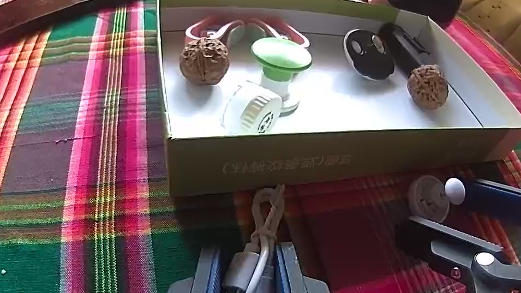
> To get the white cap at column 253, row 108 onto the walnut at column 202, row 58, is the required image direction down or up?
up
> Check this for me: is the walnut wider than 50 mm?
no
